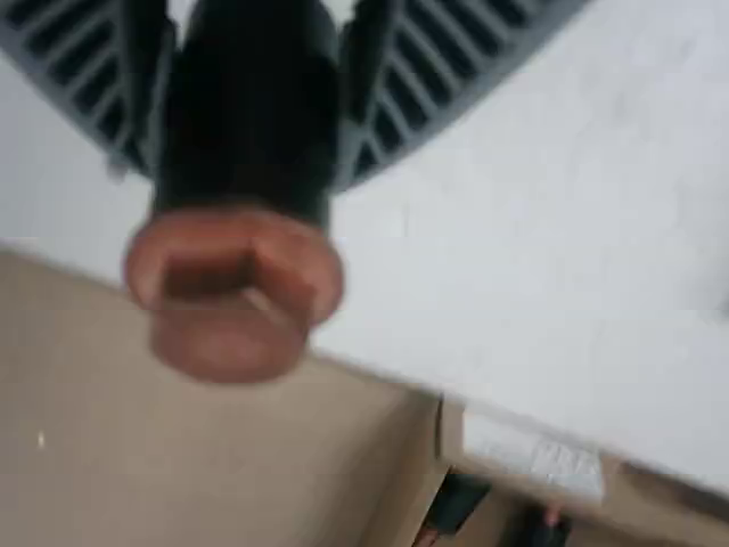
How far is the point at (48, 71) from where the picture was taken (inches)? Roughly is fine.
Approximately 3 in.
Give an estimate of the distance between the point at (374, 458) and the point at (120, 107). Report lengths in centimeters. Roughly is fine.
Approximately 27 cm.
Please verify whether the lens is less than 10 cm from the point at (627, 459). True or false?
False.
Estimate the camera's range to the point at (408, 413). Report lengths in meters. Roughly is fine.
Approximately 0.31 m.
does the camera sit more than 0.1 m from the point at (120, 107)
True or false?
False.
